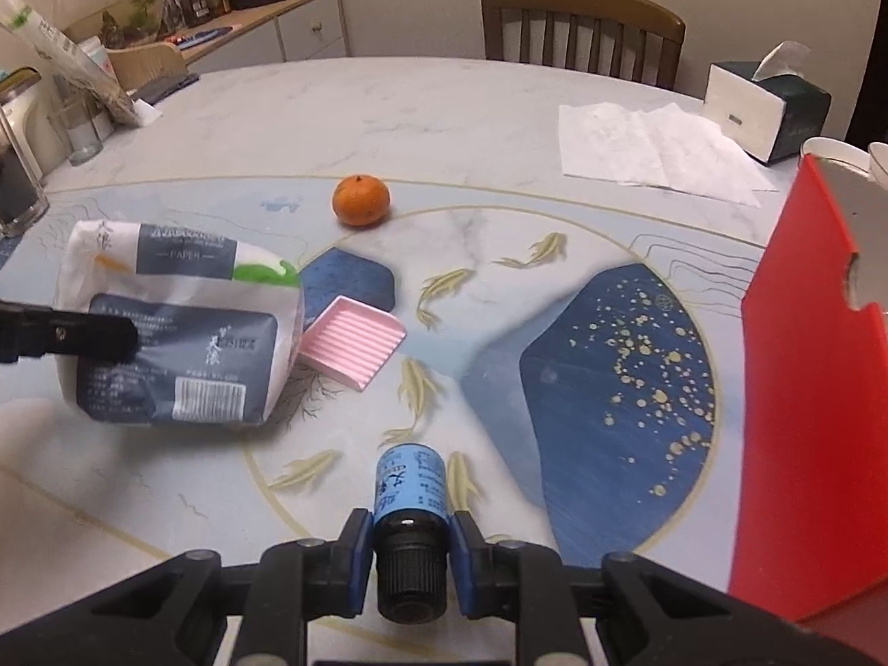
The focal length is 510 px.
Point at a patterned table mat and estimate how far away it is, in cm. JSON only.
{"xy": [615, 373], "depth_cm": 23.7}
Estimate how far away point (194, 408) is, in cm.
20.3
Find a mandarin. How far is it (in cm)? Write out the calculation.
Position in the image: (361, 201)
Edge pixels: (331, 201), (391, 201)
Size in pixels = 391 - 331 = 60 px
True size ~ 3.8 cm
Depth = focal length * true size / size in pixels = 510 * 3.8 / 60 = 32.3 cm
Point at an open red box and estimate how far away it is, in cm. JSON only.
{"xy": [826, 414], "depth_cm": 13.1}
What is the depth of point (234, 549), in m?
0.20
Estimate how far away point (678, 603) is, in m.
0.07
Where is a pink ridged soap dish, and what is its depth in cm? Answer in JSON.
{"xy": [352, 341], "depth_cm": 25.8}
